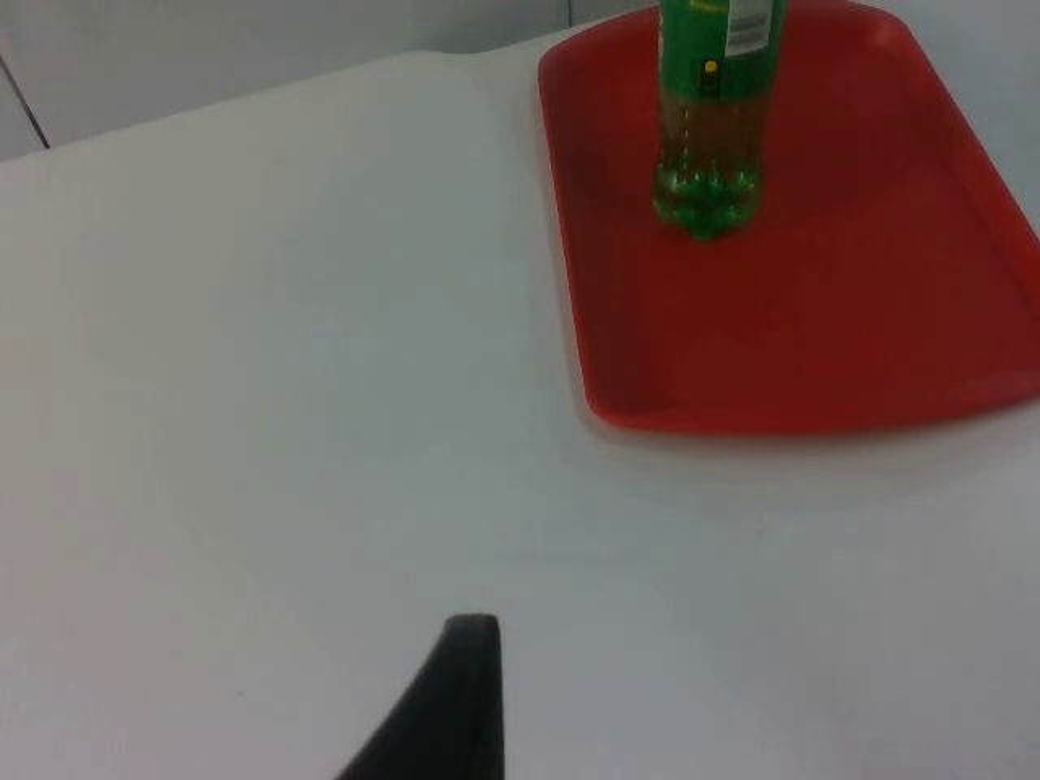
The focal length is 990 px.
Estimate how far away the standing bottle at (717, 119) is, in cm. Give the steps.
Actual span: about 5.5 cm
Edges: (661, 117), (765, 121)
Apparent span = sqrt((765 - 661)^2 + (121 - 117)^2) = 104 px
Distance from the camera = focal length * actual span / apparent span = 990 * 5.5 / 104 = 52.4 cm
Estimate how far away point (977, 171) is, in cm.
59.6
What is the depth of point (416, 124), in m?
0.679
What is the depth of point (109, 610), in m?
0.452
